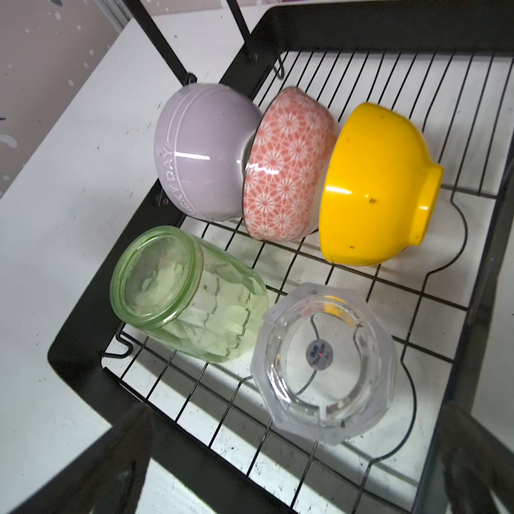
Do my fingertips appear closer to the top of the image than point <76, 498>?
Yes.

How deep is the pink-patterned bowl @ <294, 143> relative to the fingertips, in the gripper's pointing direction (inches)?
Around 5.3 inches.

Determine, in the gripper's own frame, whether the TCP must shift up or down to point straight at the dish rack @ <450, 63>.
Up.

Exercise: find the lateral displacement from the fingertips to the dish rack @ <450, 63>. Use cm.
Right by 16.4 centimetres.

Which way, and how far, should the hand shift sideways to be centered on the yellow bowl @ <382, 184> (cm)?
Right by 5.1 centimetres.

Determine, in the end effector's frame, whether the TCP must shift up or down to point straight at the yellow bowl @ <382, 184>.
Up.

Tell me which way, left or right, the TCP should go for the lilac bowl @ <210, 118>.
Left.

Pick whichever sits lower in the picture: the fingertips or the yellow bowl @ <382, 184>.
The fingertips.

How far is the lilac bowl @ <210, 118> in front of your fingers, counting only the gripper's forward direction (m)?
Around 0.176 metres.

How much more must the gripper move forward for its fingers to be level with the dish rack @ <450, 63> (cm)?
Around 28.8 centimetres.

